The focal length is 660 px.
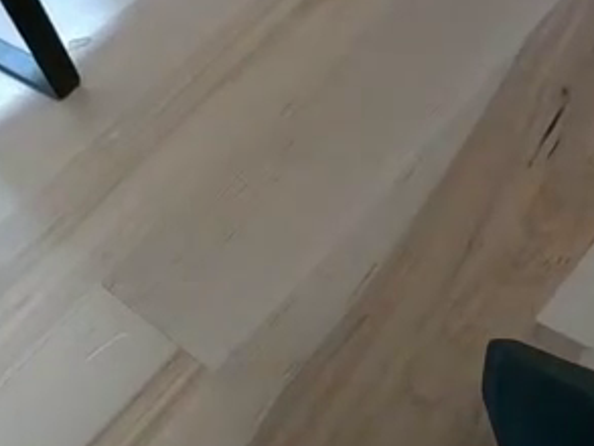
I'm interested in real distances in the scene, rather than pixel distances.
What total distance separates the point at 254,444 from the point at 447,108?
100 millimetres

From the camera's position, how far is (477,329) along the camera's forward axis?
141mm

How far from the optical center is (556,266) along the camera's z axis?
0.147 metres

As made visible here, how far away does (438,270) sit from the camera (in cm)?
15.1

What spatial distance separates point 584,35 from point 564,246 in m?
0.067

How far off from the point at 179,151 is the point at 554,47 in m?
0.102

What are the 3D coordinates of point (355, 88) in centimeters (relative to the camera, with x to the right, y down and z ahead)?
(1.5, -3.8, 19.3)

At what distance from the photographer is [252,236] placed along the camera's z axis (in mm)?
167

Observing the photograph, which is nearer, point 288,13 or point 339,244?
point 339,244

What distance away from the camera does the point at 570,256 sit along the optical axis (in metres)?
0.148

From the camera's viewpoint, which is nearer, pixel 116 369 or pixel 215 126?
pixel 116 369

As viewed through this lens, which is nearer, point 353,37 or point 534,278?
point 534,278

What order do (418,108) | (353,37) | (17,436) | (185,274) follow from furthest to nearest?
(353,37) > (418,108) > (185,274) > (17,436)

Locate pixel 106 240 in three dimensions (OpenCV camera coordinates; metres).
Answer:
(-0.052, 0.005, 0.175)

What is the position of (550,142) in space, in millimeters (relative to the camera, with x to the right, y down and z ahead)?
(58, -18, 168)

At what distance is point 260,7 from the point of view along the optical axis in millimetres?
226

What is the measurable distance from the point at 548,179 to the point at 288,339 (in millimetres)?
69

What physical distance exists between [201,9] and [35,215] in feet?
0.318

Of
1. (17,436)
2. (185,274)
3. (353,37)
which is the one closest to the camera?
(17,436)

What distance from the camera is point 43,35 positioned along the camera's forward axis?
19.9 centimetres

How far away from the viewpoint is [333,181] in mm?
173

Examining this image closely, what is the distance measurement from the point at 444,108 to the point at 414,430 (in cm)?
8.7

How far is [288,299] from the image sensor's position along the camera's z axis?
0.153m
